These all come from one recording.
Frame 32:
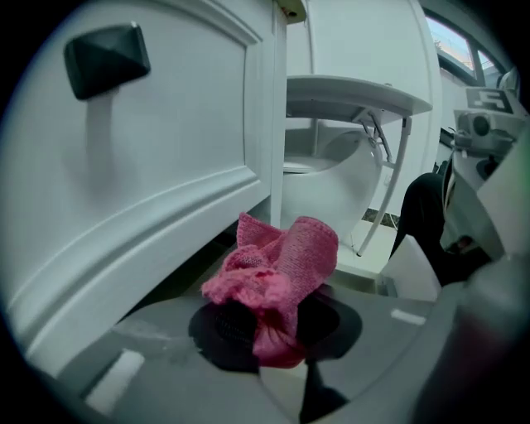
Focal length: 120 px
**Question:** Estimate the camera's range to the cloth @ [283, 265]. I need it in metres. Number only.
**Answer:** 0.070

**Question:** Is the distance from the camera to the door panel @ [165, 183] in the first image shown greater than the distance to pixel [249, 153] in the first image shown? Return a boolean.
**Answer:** false

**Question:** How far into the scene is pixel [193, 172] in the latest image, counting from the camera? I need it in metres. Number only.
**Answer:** 0.071

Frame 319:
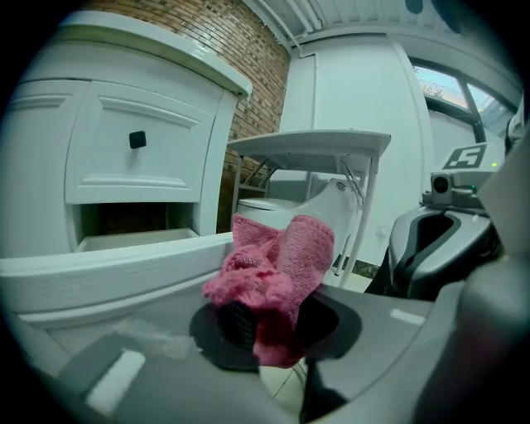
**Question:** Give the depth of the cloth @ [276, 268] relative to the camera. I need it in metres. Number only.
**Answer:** 0.069

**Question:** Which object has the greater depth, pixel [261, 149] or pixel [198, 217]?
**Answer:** pixel [261, 149]

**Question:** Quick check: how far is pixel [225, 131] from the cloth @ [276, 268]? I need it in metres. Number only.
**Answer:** 0.354

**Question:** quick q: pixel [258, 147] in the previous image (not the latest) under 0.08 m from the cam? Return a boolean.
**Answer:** false

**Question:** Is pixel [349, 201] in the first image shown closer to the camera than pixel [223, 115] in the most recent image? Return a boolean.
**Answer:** false

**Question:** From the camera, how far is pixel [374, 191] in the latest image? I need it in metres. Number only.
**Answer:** 0.397

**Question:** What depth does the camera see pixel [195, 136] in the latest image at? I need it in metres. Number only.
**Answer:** 0.235

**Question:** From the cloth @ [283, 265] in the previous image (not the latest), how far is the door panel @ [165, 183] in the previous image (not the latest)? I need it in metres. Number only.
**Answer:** 0.082

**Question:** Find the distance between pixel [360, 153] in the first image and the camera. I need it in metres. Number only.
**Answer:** 0.392

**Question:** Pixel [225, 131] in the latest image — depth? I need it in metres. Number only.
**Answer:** 0.287

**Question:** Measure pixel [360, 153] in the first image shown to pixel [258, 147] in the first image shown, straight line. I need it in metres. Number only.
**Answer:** 0.485

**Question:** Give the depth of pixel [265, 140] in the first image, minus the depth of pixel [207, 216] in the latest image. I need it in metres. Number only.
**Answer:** -0.177

